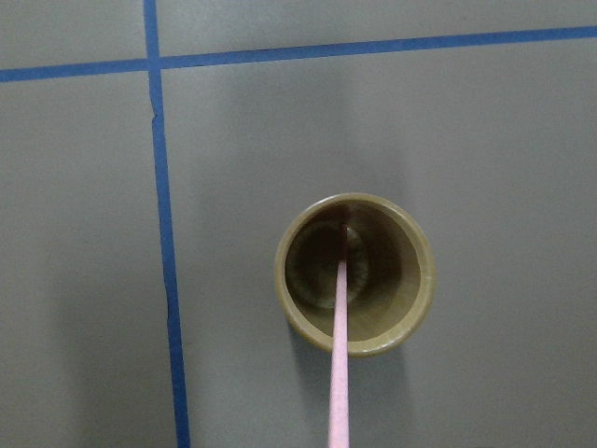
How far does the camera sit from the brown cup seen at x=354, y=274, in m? 0.334 meters
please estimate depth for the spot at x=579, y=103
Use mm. 366 millimeters
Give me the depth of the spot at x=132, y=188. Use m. 0.343 meters
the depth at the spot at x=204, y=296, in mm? 342 millimeters
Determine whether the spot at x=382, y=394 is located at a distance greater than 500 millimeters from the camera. No
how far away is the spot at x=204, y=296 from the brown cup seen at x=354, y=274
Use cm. 12.0 centimeters
